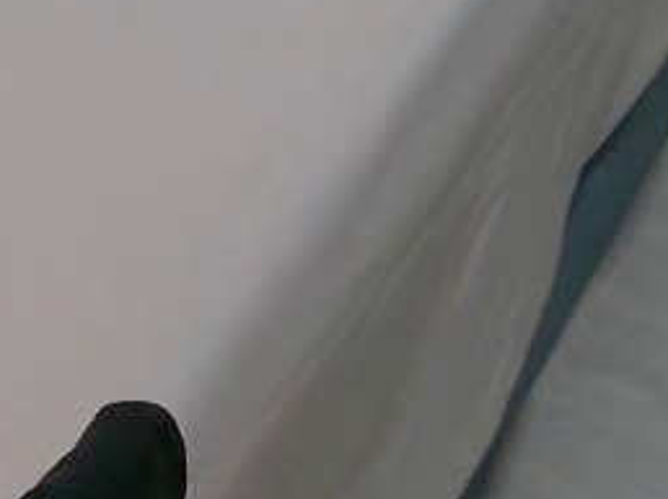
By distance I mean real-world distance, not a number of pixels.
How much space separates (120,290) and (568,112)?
302mm

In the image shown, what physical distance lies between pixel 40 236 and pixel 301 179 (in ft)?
0.354

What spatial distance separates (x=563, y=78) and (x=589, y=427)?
334mm

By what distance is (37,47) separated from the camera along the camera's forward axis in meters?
0.491

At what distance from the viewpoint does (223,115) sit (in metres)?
0.454

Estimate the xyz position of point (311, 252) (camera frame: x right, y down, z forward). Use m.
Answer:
(-0.009, 0.001, 0.434)

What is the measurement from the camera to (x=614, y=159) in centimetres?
74.3

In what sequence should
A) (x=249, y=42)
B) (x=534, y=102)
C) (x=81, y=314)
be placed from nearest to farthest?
(x=81, y=314), (x=249, y=42), (x=534, y=102)

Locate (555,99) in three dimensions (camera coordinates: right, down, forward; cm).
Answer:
(12.2, -8.3, 57.8)

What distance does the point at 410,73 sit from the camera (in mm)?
471

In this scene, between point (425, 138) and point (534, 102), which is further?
point (534, 102)

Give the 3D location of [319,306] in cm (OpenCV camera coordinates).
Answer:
(-0.6, 2.4, 44.5)

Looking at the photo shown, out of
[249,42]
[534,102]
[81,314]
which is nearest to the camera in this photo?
[81,314]

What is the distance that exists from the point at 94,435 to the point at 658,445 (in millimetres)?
753

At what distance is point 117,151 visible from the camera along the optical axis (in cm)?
45.1

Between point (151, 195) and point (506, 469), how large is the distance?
1.509 ft

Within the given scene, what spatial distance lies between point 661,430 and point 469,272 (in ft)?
1.079

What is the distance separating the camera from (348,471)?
1.643 ft

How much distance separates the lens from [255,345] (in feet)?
1.381

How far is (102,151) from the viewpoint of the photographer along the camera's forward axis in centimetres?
45.2

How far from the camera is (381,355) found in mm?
497
